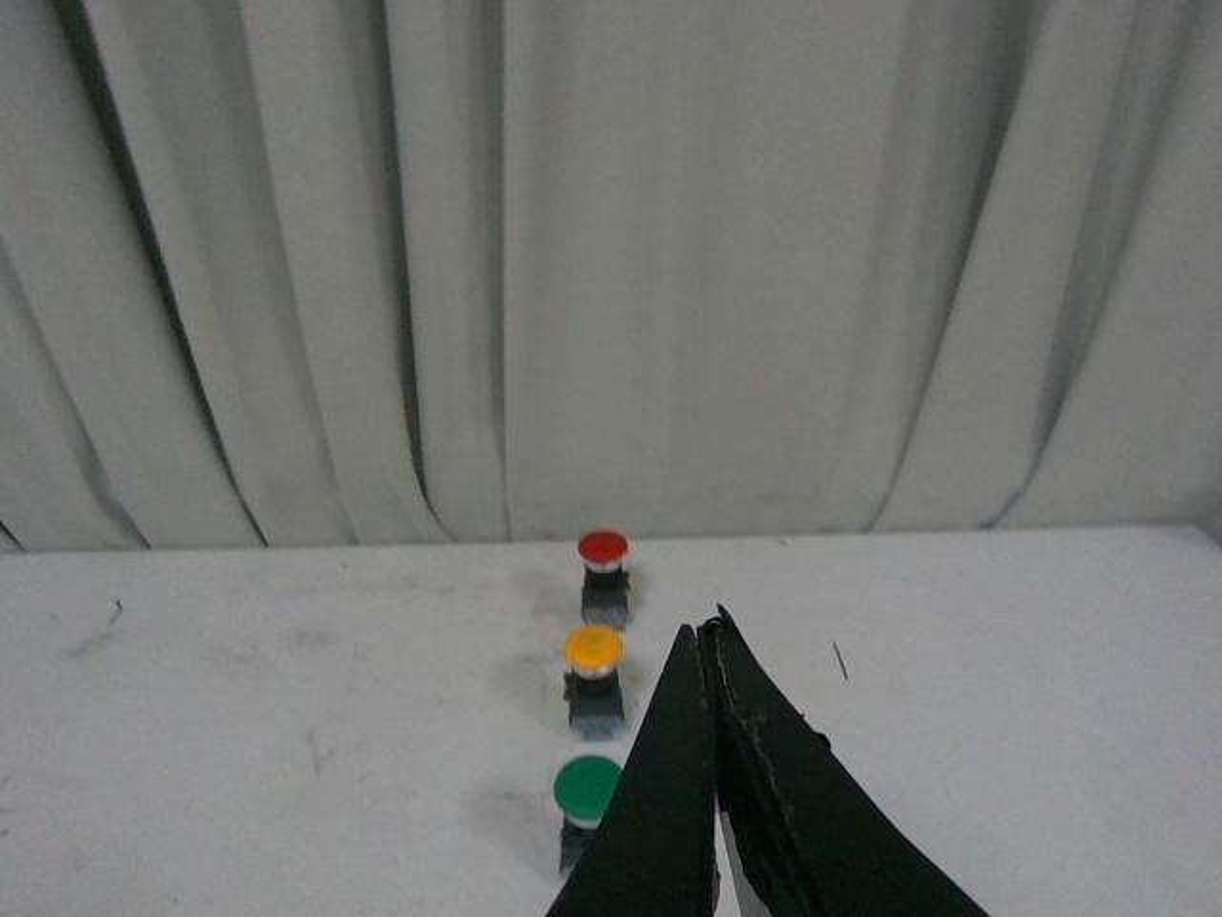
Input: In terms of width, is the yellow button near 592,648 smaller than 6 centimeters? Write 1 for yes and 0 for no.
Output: 1
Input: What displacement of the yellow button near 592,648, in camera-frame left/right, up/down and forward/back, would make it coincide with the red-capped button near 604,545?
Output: Right: 0.6 centimeters, up: 5.5 centimeters, forward: 9.6 centimeters
